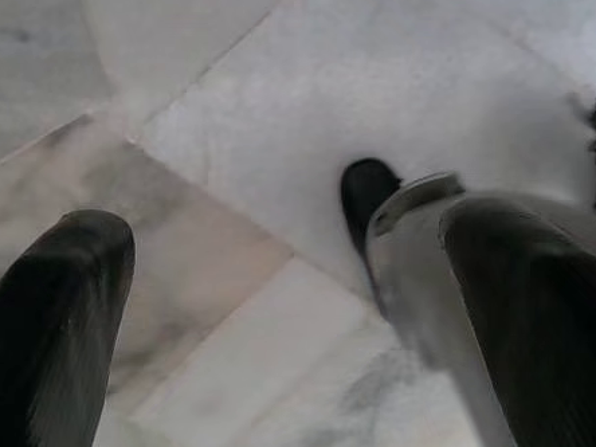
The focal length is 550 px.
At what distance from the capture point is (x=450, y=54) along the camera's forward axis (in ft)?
1.932

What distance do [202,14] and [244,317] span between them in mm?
352

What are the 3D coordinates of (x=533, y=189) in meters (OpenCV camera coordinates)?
(0.256, -0.037, 0.616)

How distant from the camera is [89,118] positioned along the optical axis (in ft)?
2.014

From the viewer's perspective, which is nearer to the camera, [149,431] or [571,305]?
[571,305]

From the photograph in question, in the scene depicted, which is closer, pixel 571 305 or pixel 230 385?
pixel 571 305

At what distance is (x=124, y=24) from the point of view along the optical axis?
590mm

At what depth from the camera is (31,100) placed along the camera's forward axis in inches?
24.08

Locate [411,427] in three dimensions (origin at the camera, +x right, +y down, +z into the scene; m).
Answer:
(0.135, 0.246, 0.683)

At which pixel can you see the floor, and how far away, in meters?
[359, 27], 0.585 meters

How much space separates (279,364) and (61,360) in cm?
62.5

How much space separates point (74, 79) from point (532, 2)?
50.5 centimetres

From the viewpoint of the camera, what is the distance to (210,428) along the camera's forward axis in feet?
2.266

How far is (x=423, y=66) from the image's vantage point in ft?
1.943

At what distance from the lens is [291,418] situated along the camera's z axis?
2.244ft

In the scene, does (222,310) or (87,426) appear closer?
(87,426)

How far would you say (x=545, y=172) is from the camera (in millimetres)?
612

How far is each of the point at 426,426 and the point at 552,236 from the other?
655 millimetres
